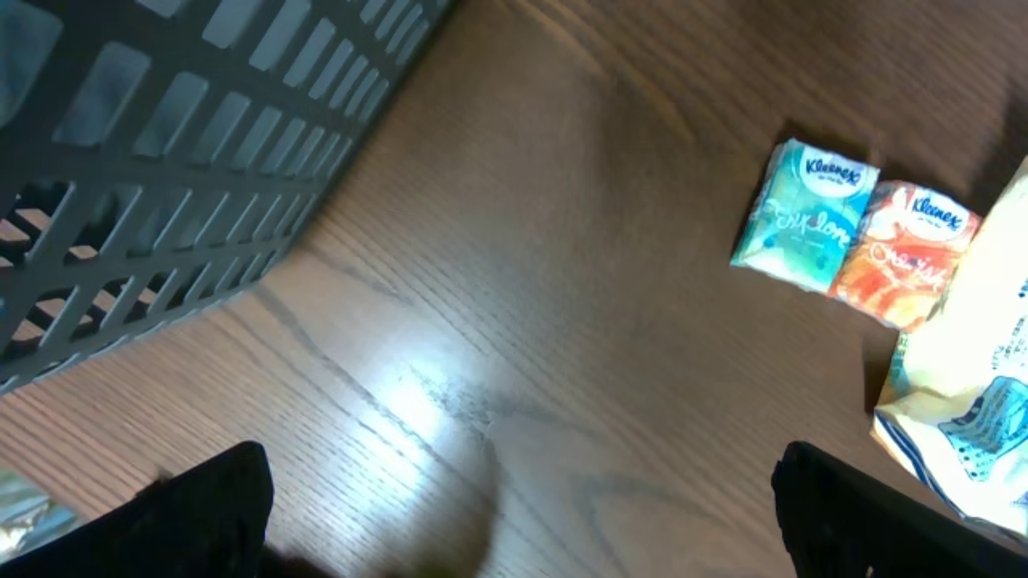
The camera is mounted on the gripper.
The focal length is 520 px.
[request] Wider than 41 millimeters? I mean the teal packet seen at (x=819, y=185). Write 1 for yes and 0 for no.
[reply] 1
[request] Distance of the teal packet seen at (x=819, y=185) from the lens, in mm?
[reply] 281 millimeters
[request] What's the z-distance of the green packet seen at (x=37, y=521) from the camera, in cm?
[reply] 35.5 centimeters
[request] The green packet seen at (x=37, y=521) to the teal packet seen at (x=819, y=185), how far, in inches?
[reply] 21.4 inches
